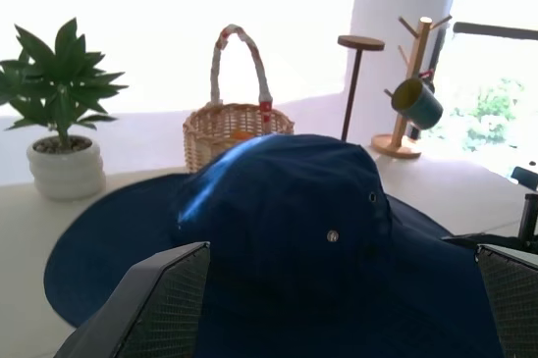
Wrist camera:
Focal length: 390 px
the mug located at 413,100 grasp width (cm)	7.3
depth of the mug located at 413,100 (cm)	77.9
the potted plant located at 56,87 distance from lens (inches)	19.1
